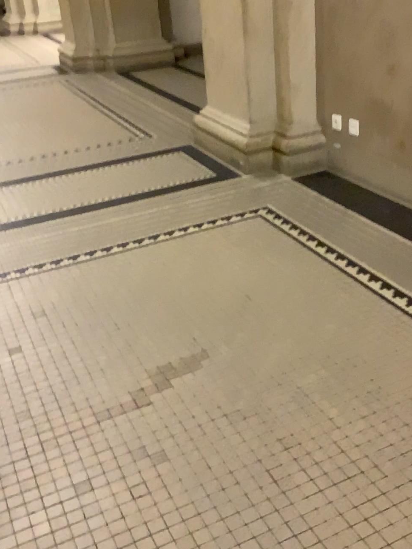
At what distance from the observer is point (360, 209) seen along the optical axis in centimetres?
342

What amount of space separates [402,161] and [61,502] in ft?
7.74

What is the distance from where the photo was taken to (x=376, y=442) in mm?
1936

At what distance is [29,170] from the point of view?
14.3 feet

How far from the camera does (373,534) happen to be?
1.66 meters

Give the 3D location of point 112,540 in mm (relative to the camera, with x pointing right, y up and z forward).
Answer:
(-228, -648, 1722)

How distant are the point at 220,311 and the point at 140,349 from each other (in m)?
0.37

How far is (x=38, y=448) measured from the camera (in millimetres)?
2035

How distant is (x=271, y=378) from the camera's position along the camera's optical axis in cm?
225

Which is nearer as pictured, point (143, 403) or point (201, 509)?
point (201, 509)

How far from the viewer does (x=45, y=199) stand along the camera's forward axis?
3.94 m

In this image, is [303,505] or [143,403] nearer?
[303,505]

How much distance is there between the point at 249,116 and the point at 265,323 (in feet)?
6.06

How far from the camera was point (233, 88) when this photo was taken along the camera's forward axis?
4075 mm

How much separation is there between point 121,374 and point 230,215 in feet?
4.53

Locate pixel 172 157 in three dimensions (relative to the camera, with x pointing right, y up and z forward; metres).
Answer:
(-0.21, 0.74, 4.33)

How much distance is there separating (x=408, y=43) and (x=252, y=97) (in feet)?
3.53

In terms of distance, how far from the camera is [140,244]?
3284 mm

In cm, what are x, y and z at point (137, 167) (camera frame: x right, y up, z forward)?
(-43, 67, 426)

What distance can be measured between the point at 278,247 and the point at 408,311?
773 mm
